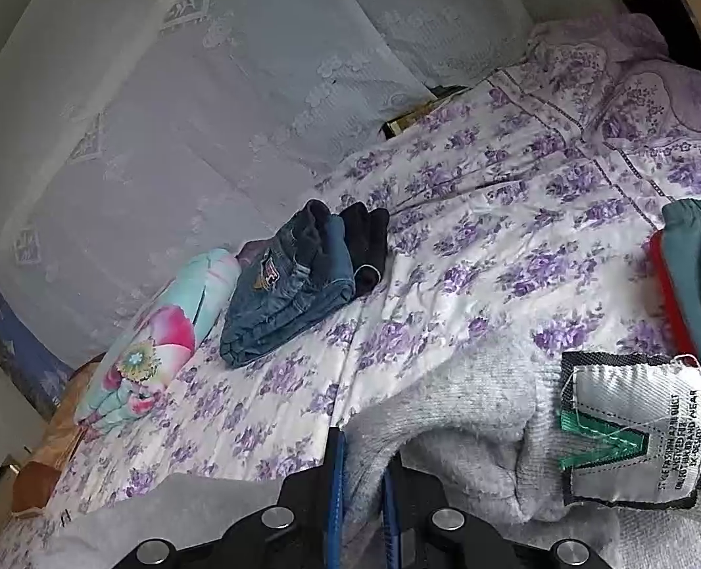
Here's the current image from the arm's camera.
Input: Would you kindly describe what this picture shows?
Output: A black two-fingered gripper holds a grey garment over a bed with a purple-flowered sheet, where folded clothes and a bright rolled-up cloth lie near a pale, lacy hanging.
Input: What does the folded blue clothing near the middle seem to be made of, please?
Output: Denim
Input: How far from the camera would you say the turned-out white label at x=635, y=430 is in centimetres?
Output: 9.7 centimeters.
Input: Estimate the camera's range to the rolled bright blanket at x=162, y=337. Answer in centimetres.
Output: 71.2 centimeters.
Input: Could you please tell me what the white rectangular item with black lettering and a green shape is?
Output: A clothing label
